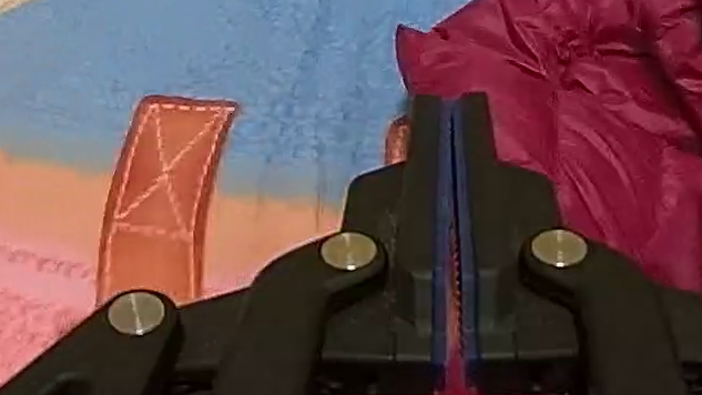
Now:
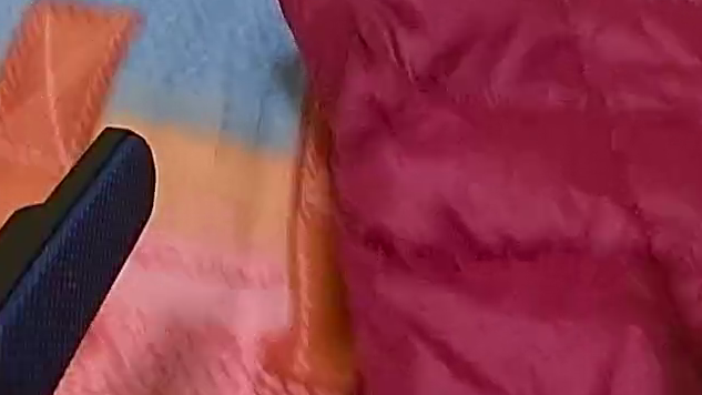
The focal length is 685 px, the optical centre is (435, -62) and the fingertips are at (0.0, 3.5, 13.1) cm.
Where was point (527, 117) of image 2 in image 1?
[586, 187]
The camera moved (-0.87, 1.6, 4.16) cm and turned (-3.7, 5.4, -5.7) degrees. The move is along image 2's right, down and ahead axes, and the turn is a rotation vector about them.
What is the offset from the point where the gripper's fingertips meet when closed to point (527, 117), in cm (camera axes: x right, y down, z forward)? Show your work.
Same point in image 1: (586, 187)
Lens distortion: too large to triangulate
Depth ≈ 18.8 cm
Right of the camera ≈ 2.6 cm
Down from the camera ≈ 5.1 cm
From the fingertips = (right, down, depth) - fingertips = (2.6, 5.1, 18.8) - (0.0, 3.5, 13.1) = (2.6, 1.6, 5.7) cm
Between the fingers? no
